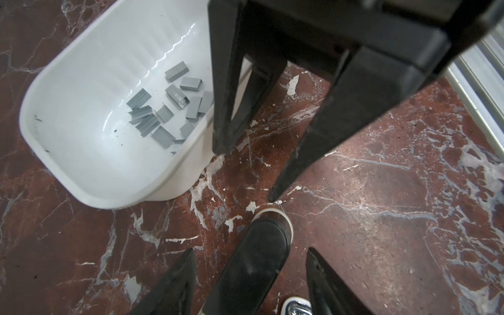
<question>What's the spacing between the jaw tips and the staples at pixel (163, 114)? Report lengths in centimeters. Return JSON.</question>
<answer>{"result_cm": 17.7}</answer>
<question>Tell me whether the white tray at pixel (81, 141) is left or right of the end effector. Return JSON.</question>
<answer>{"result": "left"}</answer>
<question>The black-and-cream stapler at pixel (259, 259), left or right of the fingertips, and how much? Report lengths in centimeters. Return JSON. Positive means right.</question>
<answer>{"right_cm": 0.6}</answer>
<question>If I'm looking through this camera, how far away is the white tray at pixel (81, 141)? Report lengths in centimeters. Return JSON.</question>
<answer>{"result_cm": 17.5}</answer>
